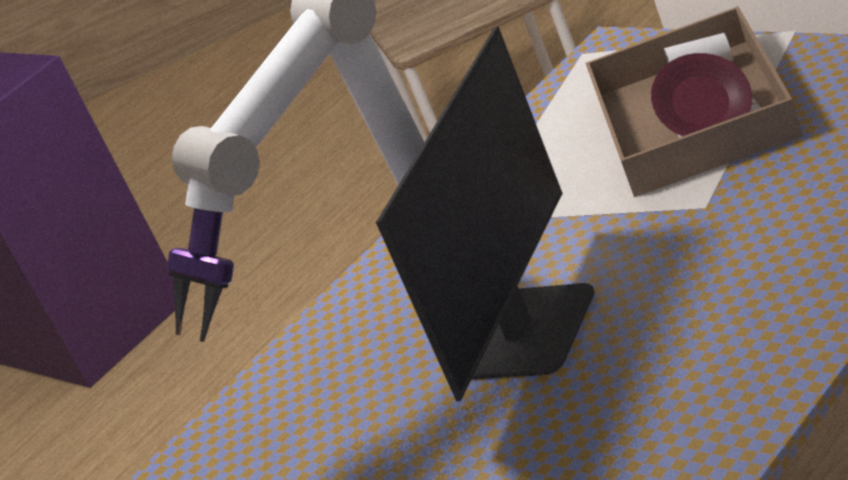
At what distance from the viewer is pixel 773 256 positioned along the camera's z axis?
2825 mm

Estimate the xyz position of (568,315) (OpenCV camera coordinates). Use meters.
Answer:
(0.226, 0.118, 2.876)

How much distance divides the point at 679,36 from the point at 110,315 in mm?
1782

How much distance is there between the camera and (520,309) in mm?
2880

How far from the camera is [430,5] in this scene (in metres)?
4.528

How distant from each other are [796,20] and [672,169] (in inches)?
28.03

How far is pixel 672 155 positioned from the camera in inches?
121.20

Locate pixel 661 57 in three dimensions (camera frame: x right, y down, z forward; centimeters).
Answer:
(44.3, -34.0, 342.1)

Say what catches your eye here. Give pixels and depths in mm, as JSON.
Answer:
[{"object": "monitor", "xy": [483, 233], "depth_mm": 2769}]

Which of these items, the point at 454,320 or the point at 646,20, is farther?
the point at 646,20

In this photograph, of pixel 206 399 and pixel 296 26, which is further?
pixel 206 399

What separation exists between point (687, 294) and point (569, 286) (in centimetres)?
20.9

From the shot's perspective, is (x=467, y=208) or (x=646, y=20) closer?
(x=467, y=208)

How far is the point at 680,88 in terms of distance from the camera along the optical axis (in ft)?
10.536

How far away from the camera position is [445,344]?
8.631ft

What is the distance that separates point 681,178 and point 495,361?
1.664ft

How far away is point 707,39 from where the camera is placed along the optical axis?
10.943 feet

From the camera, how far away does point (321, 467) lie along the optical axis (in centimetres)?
279.6
